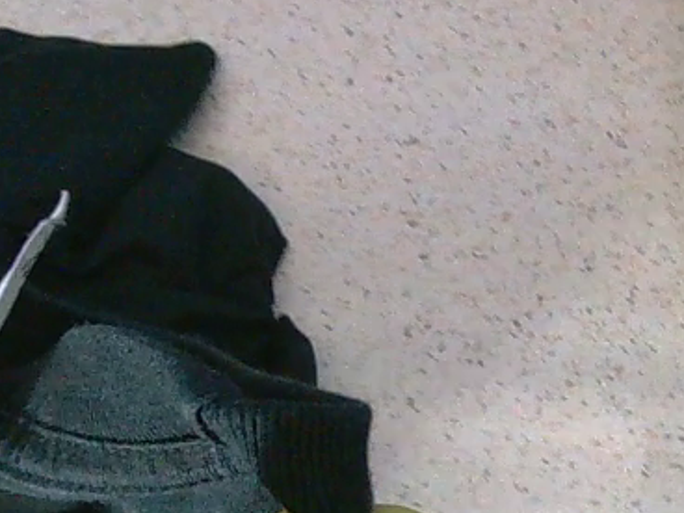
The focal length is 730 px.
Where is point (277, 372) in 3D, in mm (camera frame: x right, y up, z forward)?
(-27, -49, 303)

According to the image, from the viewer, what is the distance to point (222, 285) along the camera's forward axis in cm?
32.1

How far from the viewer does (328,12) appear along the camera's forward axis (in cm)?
39.2

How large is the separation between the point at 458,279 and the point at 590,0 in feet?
0.58

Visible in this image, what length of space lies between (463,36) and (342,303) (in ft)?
0.53

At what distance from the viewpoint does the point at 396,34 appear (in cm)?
38.4

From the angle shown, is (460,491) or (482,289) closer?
(460,491)

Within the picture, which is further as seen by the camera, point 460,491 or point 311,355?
point 311,355

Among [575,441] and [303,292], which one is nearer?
[575,441]

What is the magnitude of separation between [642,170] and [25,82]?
0.30m

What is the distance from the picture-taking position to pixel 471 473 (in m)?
0.29

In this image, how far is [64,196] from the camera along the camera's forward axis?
322 mm

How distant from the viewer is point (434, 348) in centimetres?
31.6

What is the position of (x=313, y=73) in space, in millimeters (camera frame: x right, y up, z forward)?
(-15, 94, 376)

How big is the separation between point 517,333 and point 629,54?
6.47 inches

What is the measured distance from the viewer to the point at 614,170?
1.142 ft

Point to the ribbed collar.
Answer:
(328, 467)

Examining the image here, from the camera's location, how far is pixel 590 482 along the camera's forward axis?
0.957ft
